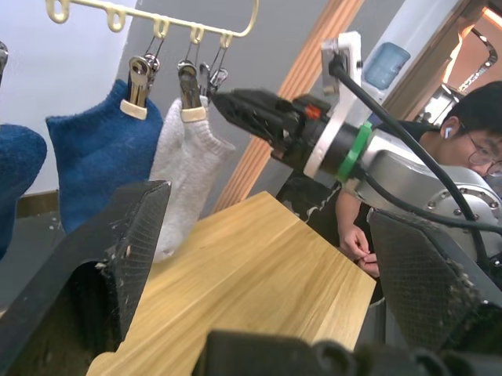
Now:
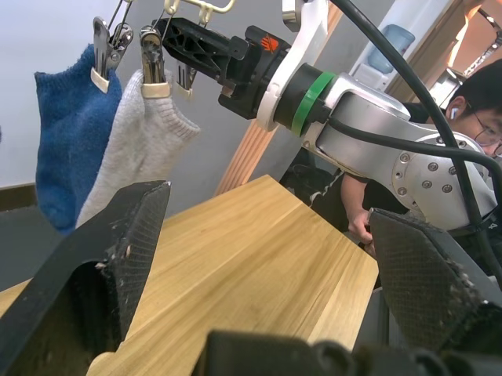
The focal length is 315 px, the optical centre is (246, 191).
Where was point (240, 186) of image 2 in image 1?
[239, 202]
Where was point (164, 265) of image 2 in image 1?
[164, 282]
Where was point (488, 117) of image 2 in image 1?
[481, 137]
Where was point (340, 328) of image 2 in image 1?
hidden
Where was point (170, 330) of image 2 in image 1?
[170, 347]
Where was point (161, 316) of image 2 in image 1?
[161, 333]
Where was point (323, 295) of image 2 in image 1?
[319, 313]
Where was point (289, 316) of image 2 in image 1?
[285, 333]
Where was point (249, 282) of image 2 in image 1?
[246, 299]
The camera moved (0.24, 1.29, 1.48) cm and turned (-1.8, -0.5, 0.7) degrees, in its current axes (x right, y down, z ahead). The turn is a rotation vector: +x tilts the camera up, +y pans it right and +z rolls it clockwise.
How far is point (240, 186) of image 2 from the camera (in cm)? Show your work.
Same point in image 1: (239, 202)
Lens distortion: small
Without the rotation = (239, 202) rotated by (1.8, 0.5, -0.7) degrees = (242, 192)
Parallax in y = 192 − 186 = 6 px, too small to triangulate
Depth by eye ≈ 62.3 cm
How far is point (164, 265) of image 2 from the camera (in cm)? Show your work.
Same point in image 1: (164, 282)
Lens distortion: small
Without the rotation = (164, 282) rotated by (1.8, 0.5, -0.7) degrees = (169, 272)
Parallax in y = 272 − 265 = 7 px, too small to triangulate
Depth by eye ≈ 40.5 cm
